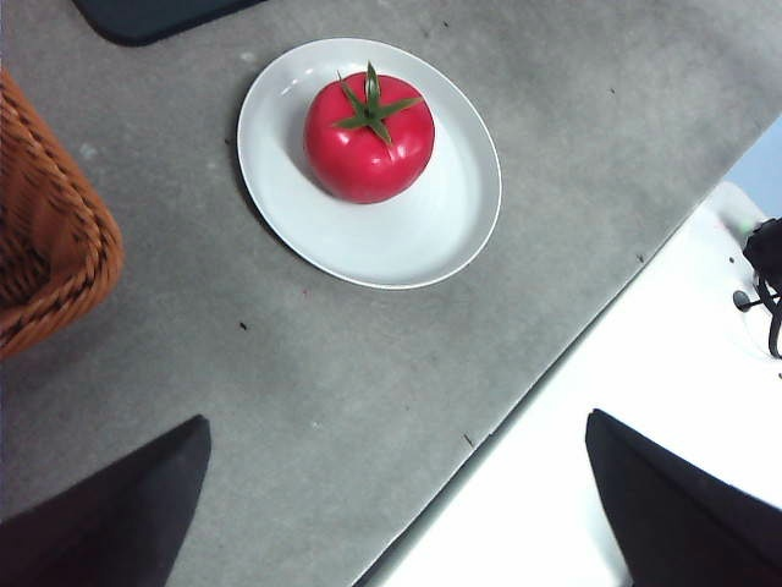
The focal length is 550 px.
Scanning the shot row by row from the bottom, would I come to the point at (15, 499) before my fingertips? yes
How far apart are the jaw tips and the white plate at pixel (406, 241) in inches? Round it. 11
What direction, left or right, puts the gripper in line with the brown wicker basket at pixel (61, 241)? left
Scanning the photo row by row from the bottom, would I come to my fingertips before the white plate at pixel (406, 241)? yes
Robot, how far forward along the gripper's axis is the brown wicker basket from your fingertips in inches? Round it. 6
